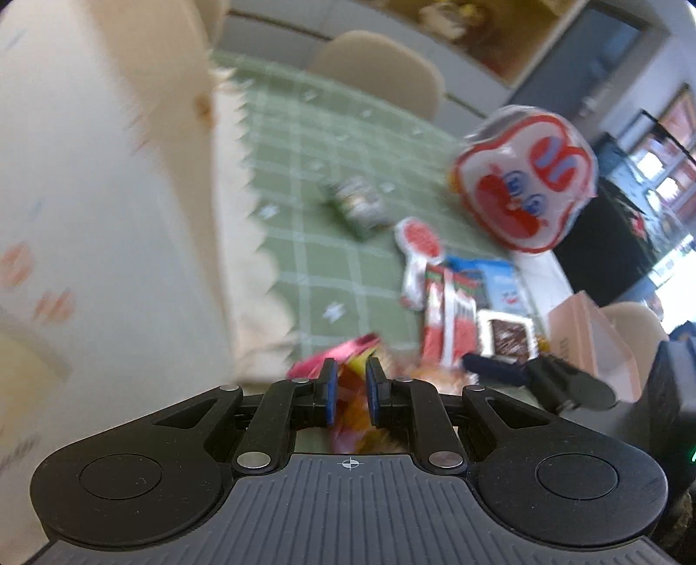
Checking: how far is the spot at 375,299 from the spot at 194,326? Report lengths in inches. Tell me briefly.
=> Somewhere around 6.5 in.
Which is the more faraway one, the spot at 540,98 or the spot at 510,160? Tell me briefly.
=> the spot at 540,98
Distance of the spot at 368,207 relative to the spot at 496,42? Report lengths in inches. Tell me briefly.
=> roughly 58.7 in
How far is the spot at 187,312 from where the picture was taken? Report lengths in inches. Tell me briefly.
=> 5.4 in from the camera.
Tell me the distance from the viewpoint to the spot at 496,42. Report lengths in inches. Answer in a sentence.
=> I'd estimate 42.7 in.
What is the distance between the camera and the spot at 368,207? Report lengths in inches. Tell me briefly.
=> Looks like 12.3 in.
